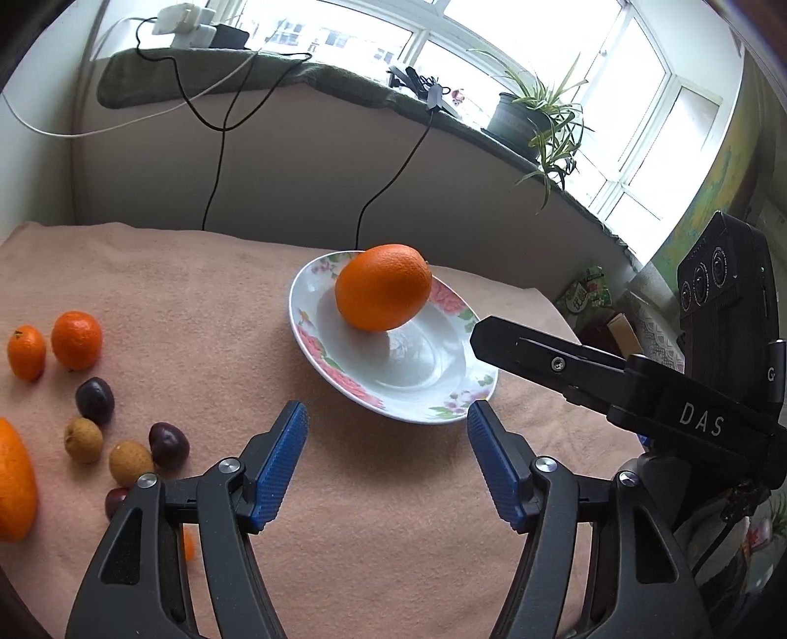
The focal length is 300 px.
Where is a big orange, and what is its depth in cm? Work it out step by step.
Location: (382, 288)
Edges: (336, 304), (430, 271)
Apparent size = √((430 − 336)² + (304 − 271)²) = 100 px
Physical size ≈ 7.5 cm
Depth = focal length × physical size ÷ apparent size = 300 × 7.5 ÷ 100 = 22.5 cm
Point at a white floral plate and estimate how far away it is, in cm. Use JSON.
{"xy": [443, 389], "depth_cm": 22.4}
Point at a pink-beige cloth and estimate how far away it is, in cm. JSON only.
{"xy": [384, 551], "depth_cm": 13.3}
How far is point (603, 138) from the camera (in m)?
1.196
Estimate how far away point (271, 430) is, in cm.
8.9
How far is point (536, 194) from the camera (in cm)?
51.3
